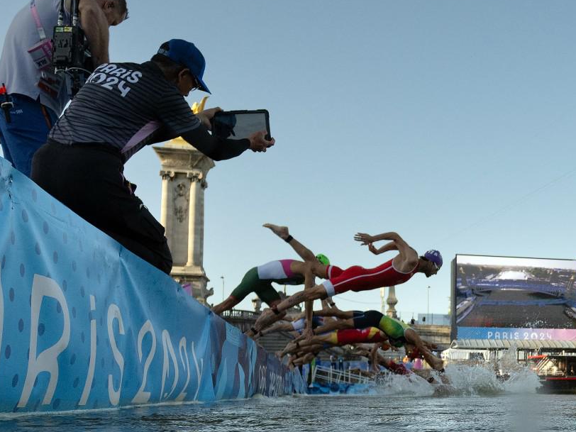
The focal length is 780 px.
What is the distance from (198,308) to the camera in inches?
202

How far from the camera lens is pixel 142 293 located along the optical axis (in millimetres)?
3873

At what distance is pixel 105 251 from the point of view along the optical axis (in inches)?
133

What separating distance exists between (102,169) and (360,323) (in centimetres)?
998

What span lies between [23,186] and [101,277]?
0.67 meters

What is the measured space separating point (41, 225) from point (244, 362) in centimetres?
442

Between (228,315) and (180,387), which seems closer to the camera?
(180,387)

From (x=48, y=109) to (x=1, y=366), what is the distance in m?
2.32

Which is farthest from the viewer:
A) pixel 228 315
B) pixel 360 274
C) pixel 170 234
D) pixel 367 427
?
pixel 228 315

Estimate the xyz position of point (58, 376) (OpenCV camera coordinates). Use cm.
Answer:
(-83, 58, 284)

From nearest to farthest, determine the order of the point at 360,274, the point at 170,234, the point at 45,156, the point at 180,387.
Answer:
the point at 45,156 < the point at 180,387 < the point at 360,274 < the point at 170,234

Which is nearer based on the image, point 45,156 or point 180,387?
point 45,156

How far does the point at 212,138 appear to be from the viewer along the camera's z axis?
13.7 ft

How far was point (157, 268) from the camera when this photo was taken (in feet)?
13.8

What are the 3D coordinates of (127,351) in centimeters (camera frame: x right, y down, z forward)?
(-73, 62, 354)

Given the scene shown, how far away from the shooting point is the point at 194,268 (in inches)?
1414

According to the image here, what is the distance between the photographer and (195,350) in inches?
197

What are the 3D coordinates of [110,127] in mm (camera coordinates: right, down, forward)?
(-859, -429, 3799)

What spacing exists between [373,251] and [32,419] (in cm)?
874

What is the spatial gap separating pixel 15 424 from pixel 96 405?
974mm

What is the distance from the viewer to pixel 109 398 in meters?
3.34

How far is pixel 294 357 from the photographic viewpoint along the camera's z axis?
1515cm

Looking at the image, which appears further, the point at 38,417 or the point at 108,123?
the point at 108,123
